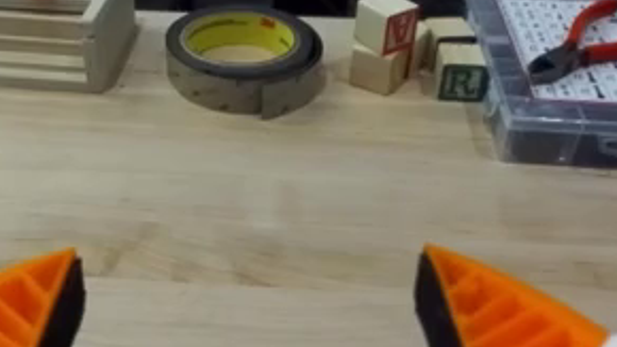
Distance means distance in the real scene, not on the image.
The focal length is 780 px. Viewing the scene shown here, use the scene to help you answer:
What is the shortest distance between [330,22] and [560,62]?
19.6cm

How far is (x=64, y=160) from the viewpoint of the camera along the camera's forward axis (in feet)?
1.551

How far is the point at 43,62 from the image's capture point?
540mm

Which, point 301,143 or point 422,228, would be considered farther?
point 301,143

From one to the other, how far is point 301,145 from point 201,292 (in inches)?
5.67

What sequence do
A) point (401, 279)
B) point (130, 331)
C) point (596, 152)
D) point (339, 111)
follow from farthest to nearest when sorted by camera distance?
point (339, 111) > point (596, 152) > point (401, 279) > point (130, 331)

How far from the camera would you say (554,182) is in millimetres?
487

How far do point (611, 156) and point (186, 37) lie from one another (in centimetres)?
29.2

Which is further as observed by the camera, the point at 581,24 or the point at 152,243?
the point at 581,24

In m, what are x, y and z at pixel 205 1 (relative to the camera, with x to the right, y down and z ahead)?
(-0.359, -0.592, 2.696)

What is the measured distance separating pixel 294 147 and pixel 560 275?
175mm

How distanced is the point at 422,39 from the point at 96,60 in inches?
8.92

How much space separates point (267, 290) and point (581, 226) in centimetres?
18.6

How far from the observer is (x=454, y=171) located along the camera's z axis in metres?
0.490

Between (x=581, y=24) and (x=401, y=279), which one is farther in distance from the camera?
(x=581, y=24)

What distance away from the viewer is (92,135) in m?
0.496

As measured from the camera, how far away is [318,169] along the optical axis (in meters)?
0.482

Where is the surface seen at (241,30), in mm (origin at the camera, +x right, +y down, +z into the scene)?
(-51, -107, 589)

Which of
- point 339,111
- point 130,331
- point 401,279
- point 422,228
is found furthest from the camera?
point 339,111

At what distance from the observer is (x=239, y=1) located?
2.709 m

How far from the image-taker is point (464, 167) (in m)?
0.493

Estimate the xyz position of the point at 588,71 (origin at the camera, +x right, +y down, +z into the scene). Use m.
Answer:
(0.177, -0.065, 0.525)

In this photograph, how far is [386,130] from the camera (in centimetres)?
52.1
